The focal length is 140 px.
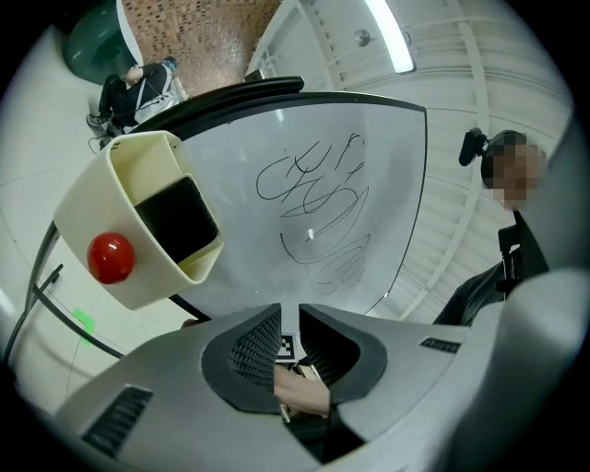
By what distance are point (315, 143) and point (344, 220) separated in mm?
170

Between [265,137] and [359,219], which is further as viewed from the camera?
[359,219]

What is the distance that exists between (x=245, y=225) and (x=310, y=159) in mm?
140

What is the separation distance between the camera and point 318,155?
0.200m

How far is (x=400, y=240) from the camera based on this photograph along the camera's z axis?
1.791ft

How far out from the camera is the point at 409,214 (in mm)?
483

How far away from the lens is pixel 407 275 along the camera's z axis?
1.963 m

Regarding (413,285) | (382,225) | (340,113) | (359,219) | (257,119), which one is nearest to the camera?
(257,119)

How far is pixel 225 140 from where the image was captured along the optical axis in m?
0.138

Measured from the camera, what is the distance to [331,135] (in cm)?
19.4

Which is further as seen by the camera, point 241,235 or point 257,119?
point 241,235

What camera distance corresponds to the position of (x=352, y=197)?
0.275 meters

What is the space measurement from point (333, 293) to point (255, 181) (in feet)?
1.347

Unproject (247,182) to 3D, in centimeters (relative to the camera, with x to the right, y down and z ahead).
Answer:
(-5.8, -6.8, 17.4)

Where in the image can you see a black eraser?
(176, 218)

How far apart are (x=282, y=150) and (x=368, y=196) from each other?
231mm

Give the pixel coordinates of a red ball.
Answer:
[112, 256]

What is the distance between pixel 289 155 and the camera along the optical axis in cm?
18.2

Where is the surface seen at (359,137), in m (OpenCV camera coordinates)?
(0.127, -0.181, 0.217)
